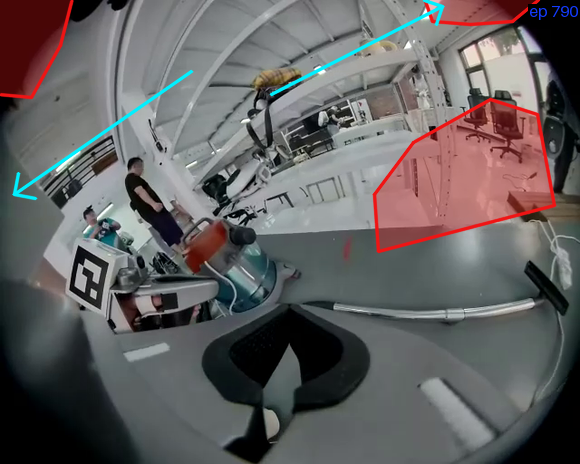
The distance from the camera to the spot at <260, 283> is 50.8 cm.
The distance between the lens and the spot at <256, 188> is 107.9 cm.
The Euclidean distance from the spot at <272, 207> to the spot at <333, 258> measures 162.3 cm.
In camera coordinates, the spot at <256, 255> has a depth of 51.9 cm.
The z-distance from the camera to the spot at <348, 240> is 69.4 cm.
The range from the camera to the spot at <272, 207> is 210.3 cm.
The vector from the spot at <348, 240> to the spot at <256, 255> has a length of 47.8 cm.
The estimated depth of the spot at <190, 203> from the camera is 135.9 cm.
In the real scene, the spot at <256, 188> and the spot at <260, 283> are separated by 81.9 cm, point to point.
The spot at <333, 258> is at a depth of 65.3 cm.
